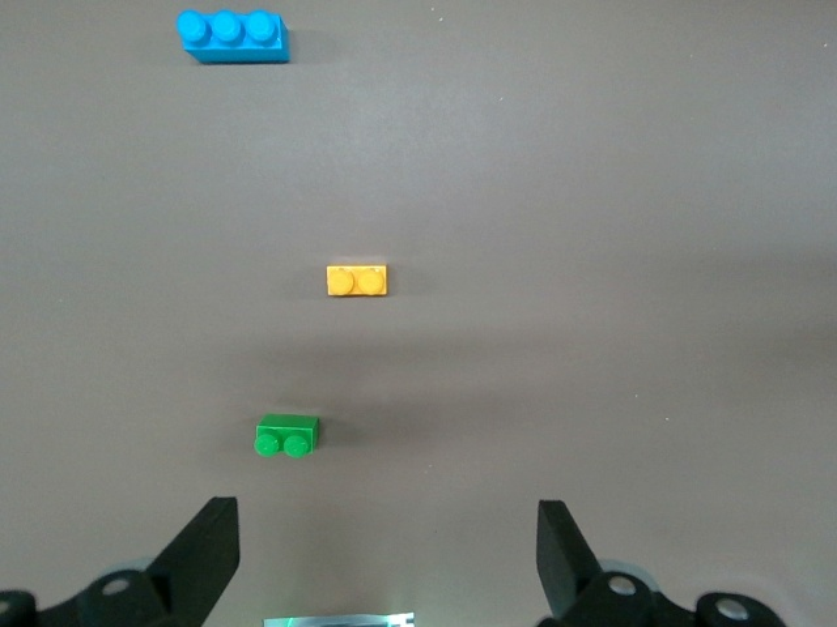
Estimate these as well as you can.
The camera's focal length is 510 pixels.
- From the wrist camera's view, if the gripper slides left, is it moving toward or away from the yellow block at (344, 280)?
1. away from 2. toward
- 2
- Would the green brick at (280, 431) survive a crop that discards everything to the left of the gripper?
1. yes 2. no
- 2
